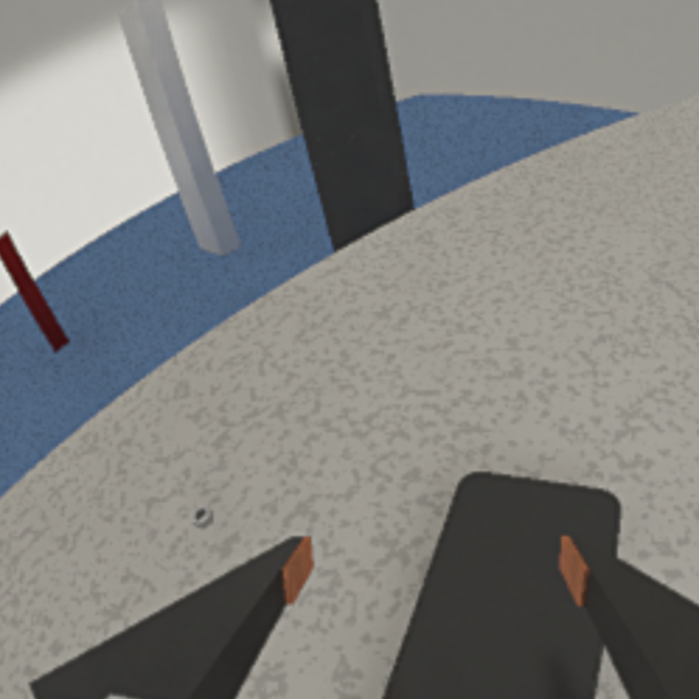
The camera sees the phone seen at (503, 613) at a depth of sixteen centimetres.
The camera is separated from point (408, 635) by sixteen centimetres.
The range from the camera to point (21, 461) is one hundred eighty centimetres.
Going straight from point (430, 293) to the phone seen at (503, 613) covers twenty-three centimetres.
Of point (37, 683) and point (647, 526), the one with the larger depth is point (647, 526).
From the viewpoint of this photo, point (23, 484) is thirty centimetres away.
